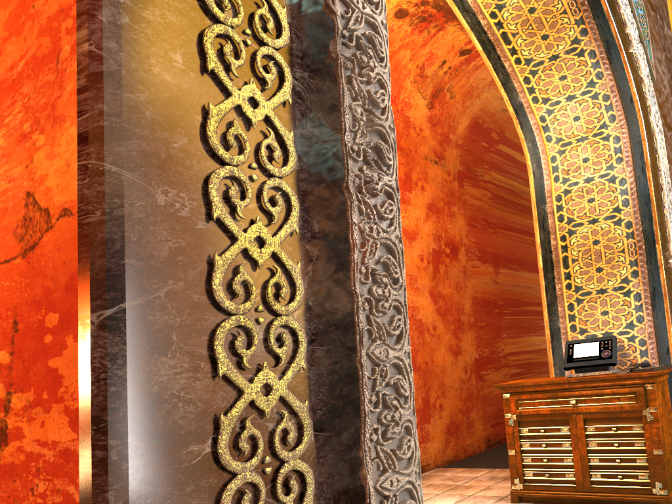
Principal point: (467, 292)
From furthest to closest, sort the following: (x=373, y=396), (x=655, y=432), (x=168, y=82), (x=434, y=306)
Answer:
(x=434, y=306) → (x=655, y=432) → (x=373, y=396) → (x=168, y=82)

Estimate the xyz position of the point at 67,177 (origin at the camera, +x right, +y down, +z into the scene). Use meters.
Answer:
(-0.79, -0.22, 1.09)

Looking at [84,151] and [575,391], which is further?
[575,391]

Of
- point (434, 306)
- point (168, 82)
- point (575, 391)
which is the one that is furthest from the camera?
point (434, 306)

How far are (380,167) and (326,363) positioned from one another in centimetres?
57

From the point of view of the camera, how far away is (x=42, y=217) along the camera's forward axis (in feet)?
3.73

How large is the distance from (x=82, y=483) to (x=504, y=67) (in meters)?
4.74

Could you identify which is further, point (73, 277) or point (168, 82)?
point (168, 82)

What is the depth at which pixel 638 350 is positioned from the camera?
4.80 meters

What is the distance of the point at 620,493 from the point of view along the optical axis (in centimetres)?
441

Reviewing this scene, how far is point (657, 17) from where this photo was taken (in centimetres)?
618

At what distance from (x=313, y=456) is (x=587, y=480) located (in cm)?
364

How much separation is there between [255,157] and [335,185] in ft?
0.85

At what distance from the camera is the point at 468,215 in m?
8.41

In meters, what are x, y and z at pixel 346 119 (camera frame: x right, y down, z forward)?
(-0.34, -0.46, 1.50)

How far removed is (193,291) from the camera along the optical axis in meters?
1.17

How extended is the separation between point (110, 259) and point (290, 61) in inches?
28.9

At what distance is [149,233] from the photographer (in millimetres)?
1109

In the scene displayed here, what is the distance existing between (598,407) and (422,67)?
4.88 metres

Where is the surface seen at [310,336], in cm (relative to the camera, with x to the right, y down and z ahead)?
(-40, 11, 142)

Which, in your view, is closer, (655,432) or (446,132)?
(655,432)

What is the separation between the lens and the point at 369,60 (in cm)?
159

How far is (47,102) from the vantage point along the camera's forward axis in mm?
1156
